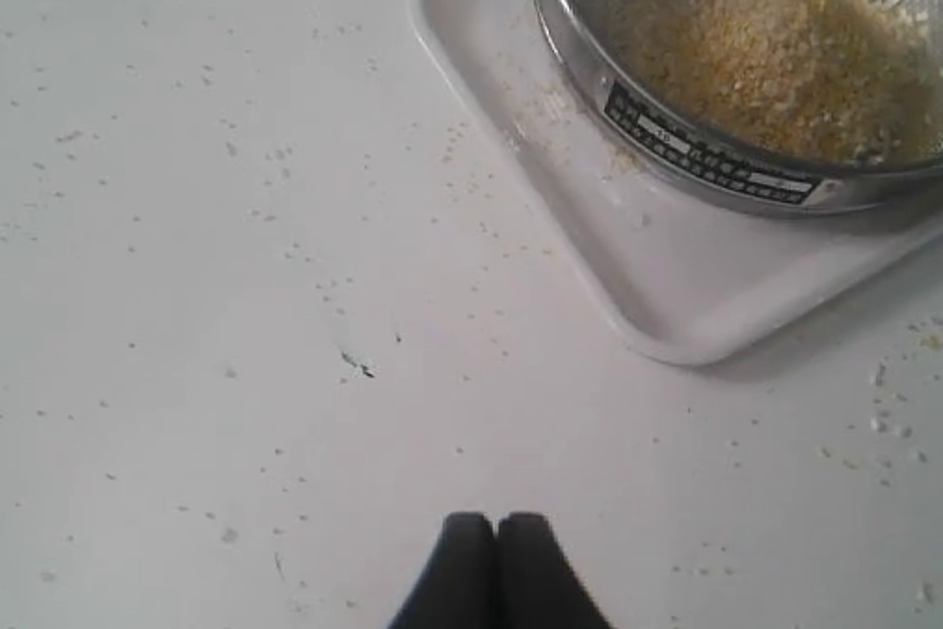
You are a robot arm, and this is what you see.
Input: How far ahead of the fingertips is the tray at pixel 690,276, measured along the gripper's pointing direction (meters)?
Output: Roughly 0.211 m ahead of the tips.
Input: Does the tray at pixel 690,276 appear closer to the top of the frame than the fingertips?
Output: Yes.
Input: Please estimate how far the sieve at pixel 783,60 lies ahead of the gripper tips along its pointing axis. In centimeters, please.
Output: 23.6 cm along the approach axis.
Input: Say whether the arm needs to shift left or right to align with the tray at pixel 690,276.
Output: Should be right.
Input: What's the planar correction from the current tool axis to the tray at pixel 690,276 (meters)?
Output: In the gripper frame, pointing the fingers straight at the tray at pixel 690,276 calls for a shift of 0.073 m to the right and 0.022 m down.
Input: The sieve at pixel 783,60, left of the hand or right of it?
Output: Confirmed: right.
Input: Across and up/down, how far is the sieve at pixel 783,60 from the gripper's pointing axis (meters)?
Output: It's 0.105 m to the right and 0.049 m up.
